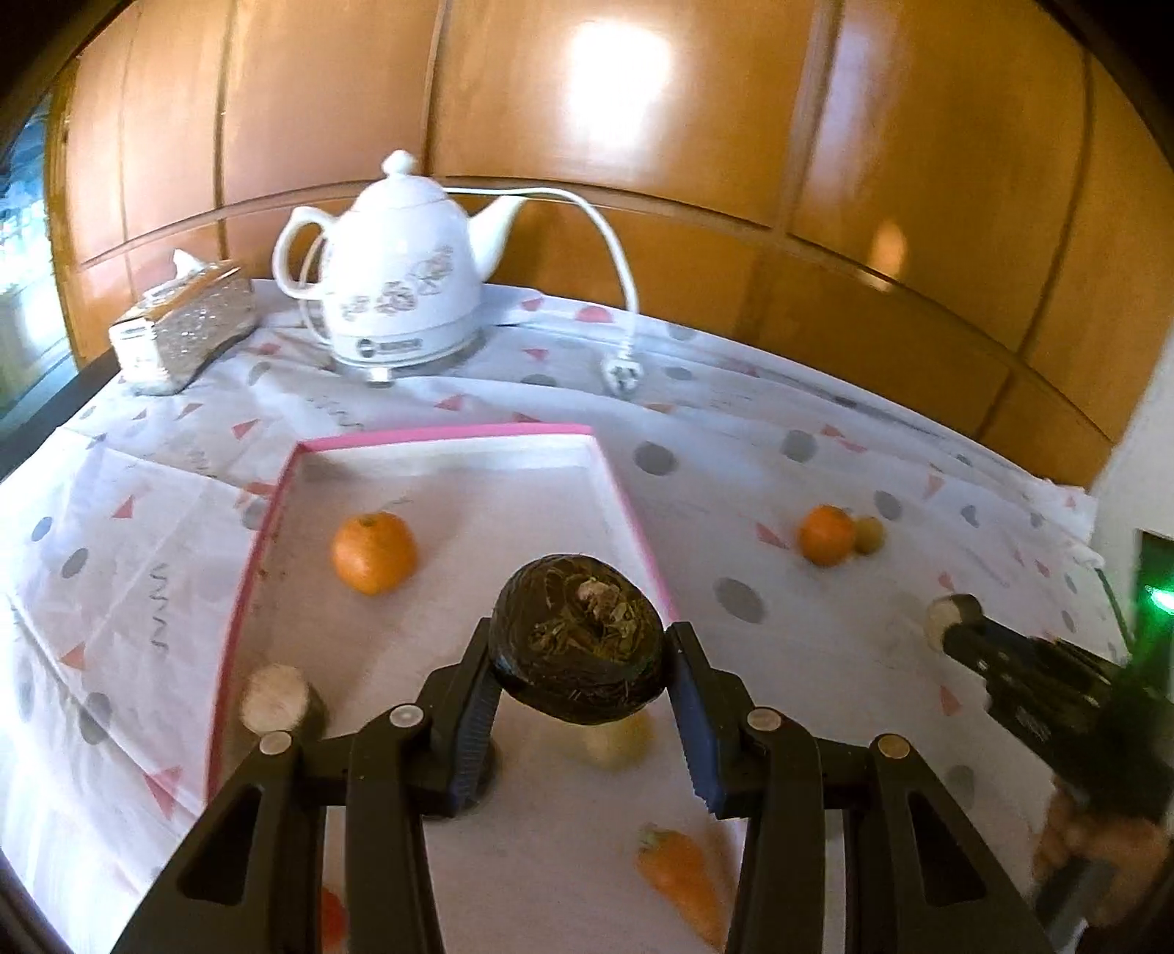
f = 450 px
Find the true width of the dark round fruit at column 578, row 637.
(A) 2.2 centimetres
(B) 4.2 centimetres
B
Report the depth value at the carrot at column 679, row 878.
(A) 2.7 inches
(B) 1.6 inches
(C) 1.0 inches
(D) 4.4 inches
D
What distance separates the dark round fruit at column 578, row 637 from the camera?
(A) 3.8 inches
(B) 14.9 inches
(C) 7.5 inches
A
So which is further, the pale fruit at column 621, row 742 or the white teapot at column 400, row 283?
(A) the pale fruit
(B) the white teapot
B
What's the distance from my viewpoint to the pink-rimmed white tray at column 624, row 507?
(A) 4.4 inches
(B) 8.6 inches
B
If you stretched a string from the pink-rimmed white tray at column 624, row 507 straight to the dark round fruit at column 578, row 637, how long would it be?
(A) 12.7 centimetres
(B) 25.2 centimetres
A
